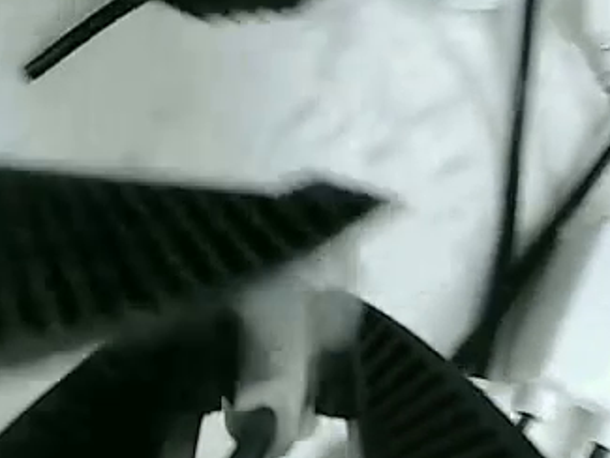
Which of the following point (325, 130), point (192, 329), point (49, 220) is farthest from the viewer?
point (325, 130)

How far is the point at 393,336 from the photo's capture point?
0.399 feet

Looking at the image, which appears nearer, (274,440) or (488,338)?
(274,440)

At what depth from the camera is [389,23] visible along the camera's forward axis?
0.887 ft

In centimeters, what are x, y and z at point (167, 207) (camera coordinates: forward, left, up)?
(9.9, 1.6, 0.3)

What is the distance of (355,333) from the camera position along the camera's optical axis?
121 mm

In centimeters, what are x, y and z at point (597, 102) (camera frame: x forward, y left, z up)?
(27.1, -9.3, 4.0)

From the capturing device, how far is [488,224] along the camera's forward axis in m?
0.26

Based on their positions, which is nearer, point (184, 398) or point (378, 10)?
point (184, 398)

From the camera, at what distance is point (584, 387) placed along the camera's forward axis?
0.23 meters

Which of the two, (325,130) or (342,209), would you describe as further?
(325,130)

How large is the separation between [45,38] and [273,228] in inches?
6.98

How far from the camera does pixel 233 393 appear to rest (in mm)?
116

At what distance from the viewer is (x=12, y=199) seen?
0.09 m

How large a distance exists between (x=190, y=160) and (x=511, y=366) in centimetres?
10.8

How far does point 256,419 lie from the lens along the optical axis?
11.2cm

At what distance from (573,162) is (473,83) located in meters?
0.04

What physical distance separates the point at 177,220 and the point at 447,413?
0.04m

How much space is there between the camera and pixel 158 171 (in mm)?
248

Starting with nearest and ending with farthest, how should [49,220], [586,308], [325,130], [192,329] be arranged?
1. [49,220]
2. [192,329]
3. [586,308]
4. [325,130]

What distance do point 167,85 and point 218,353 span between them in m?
0.15

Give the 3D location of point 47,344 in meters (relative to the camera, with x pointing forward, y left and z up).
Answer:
(0.085, 0.025, -0.011)

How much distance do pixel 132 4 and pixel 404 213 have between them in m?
0.10
